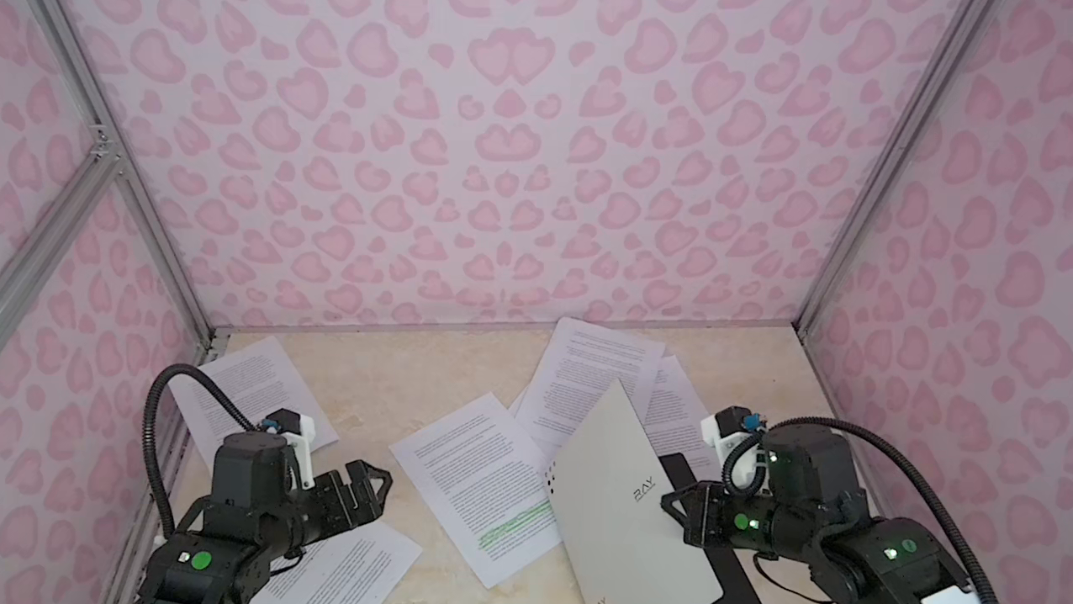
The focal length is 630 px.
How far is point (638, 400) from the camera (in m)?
1.130
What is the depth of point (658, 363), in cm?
117.5
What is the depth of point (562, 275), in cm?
117.9
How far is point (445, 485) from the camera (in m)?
1.013
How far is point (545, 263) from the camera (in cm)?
116.0
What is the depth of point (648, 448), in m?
0.769
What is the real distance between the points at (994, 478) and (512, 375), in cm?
71.7
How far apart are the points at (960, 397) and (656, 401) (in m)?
0.431
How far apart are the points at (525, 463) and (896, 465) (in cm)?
55.3
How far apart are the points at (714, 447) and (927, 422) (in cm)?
53.1
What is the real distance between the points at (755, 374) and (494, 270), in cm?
52.3
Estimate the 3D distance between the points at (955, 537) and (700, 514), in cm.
20.3
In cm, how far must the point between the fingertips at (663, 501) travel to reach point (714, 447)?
10.7
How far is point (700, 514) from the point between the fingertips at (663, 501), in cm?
10.9
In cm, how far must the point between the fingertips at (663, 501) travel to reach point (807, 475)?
21.4
